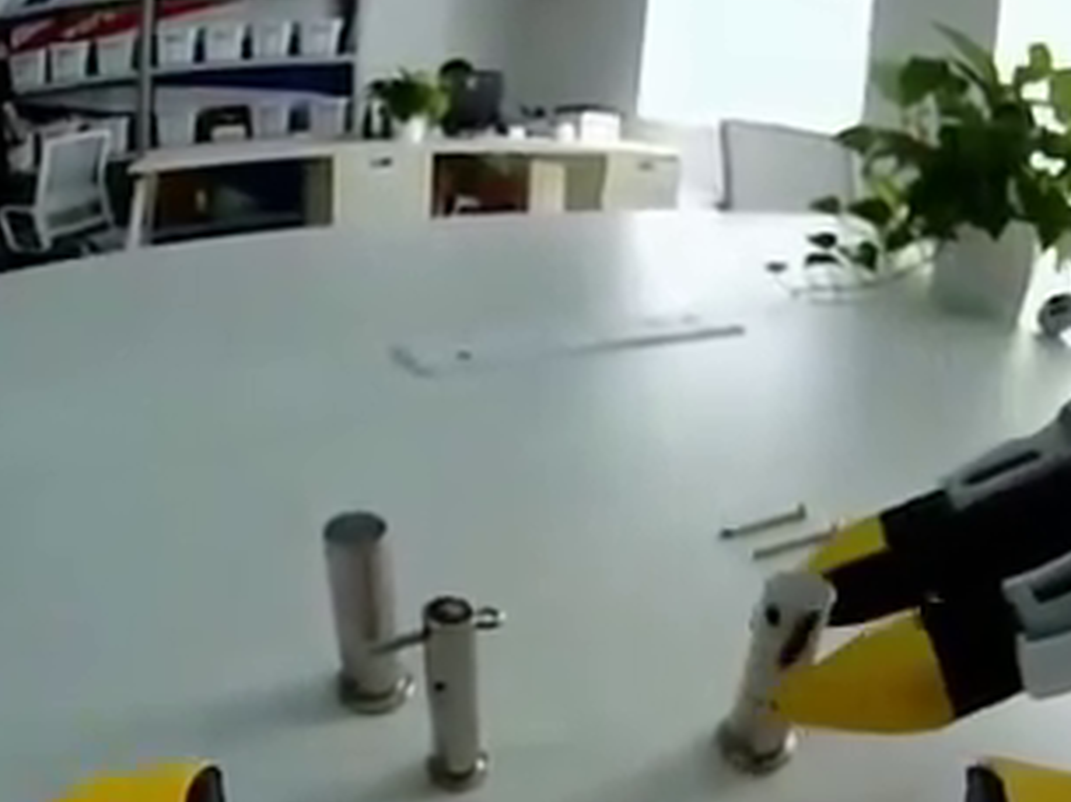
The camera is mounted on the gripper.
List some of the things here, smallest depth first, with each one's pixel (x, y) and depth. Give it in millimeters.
white office chair: [768, 166]; 1695 mm
green potted plant: [411, 103]; 3047 mm
white storage bin: [68, 61]; 3563 mm
white storage bin: [176, 43]; 3881 mm
white storage bin: [222, 43]; 4025 mm
white storage bin: [271, 40]; 4186 mm
white storage bin: [271, 120]; 4405 mm

